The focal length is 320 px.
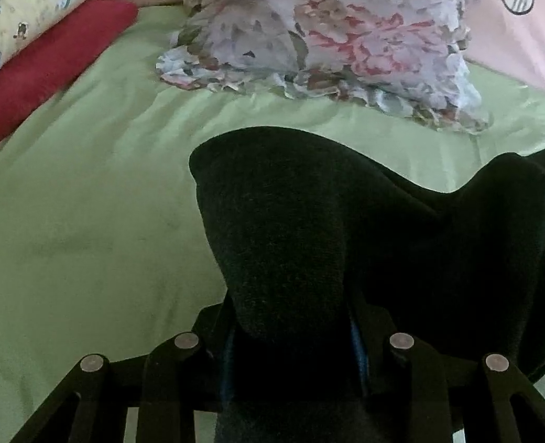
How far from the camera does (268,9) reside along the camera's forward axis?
1.120 ft

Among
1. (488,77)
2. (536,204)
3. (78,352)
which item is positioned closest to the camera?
(536,204)

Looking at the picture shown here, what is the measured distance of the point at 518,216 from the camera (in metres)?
0.126

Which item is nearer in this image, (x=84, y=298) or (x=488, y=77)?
(x=84, y=298)

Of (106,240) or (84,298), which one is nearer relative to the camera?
(84,298)

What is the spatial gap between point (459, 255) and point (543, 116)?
558mm

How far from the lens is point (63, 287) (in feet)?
0.640

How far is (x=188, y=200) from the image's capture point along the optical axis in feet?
0.854

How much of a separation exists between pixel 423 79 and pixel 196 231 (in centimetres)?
34.5

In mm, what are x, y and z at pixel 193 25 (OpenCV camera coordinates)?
(-117, -273, 388)

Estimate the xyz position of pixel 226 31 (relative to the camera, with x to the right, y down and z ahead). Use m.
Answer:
(-0.064, -0.242, 0.363)

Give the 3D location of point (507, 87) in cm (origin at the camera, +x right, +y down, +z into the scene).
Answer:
(42.4, -23.6, 43.4)

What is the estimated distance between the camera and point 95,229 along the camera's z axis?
22.8cm

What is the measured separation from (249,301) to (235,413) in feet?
0.119

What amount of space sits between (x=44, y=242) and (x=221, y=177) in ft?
0.627

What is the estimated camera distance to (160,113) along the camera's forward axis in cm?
32.1

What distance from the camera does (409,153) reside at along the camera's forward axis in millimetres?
344

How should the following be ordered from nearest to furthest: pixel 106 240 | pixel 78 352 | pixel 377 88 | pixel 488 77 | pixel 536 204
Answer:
pixel 536 204
pixel 78 352
pixel 106 240
pixel 377 88
pixel 488 77

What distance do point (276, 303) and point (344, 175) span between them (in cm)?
5.6

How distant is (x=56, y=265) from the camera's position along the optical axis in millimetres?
203

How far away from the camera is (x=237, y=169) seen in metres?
0.114

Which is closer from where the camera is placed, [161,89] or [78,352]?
[78,352]

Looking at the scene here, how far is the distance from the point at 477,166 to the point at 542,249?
11.18 inches
